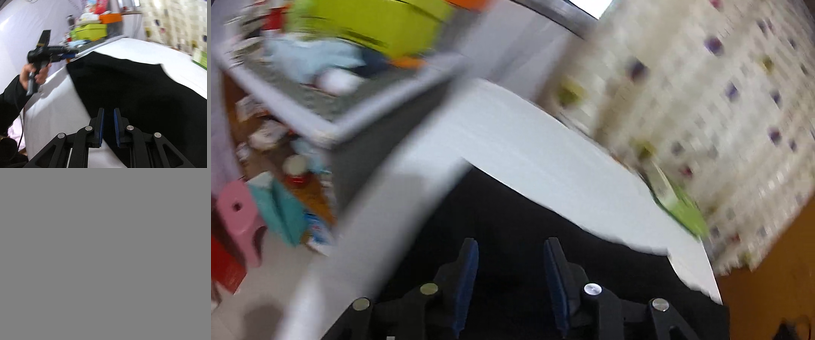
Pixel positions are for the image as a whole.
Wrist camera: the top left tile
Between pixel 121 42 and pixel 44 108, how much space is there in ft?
1.652

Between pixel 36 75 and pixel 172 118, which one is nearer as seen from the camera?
pixel 172 118

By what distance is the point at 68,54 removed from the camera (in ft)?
0.919

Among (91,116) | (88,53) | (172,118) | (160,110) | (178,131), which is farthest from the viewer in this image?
(88,53)

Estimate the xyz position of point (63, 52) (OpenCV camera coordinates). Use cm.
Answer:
(-11.8, -9.5, 23.7)

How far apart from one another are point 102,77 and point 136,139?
0.201 m

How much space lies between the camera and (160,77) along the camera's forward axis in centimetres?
19.2

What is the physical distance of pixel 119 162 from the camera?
0.311ft

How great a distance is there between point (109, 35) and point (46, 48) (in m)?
0.583

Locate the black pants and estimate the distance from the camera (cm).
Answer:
(138, 89), 18.4 cm

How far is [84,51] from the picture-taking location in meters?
0.547

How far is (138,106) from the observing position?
152 mm

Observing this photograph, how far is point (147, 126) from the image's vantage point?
4.78 inches

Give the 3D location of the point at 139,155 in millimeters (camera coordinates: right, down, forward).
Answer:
(23, 46, 40)

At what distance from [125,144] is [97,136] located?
2.5 cm

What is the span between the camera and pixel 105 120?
0.500 feet

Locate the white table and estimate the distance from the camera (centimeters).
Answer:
[50, 114], 19.5 centimeters

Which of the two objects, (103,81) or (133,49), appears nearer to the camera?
(103,81)

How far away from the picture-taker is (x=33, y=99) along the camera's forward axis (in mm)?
263
